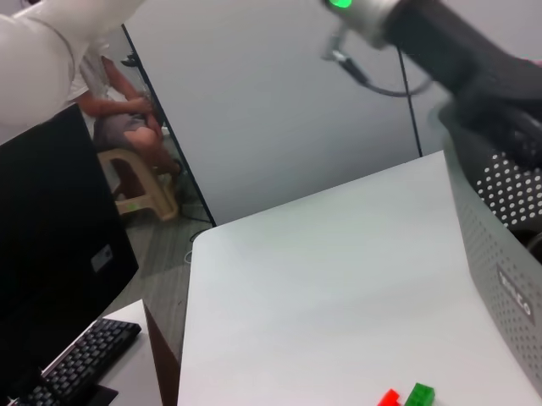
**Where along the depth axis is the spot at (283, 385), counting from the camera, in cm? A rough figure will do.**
Around 51 centimetres

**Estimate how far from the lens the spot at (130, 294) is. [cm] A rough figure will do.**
Around 205 centimetres

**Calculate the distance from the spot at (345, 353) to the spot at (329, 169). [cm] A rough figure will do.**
Around 43 centimetres

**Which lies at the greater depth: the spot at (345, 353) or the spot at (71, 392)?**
The spot at (71, 392)

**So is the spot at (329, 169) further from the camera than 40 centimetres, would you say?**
Yes

